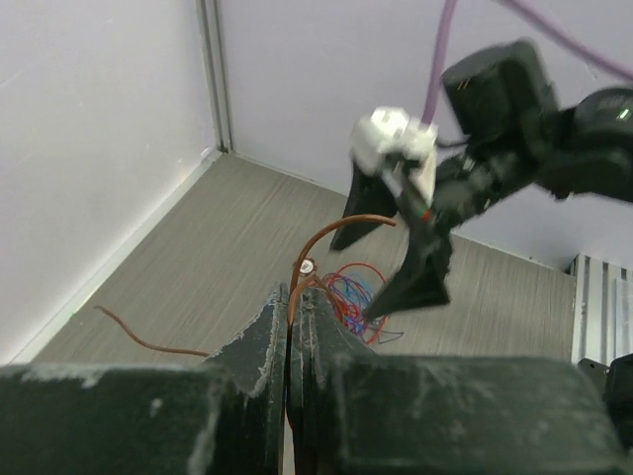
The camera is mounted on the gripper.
What is the distance between the camera and the surface at (551, 154)?
Options: 723 mm | 158 mm | 338 mm | 74 mm
Answer: 338 mm
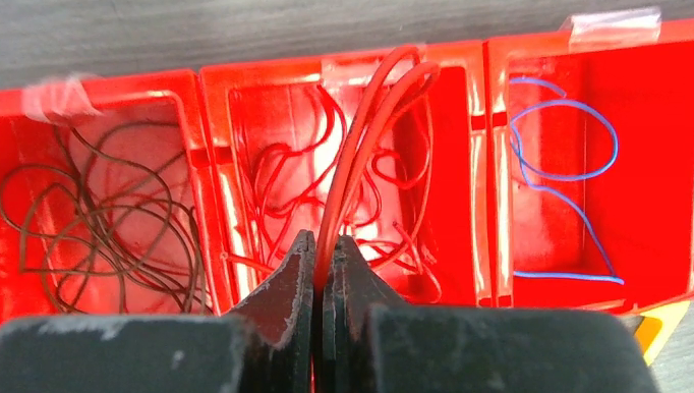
What is the distance between the camera and the surface at (311, 106)?
Options: 406 mm | 255 mm
Answer: 255 mm
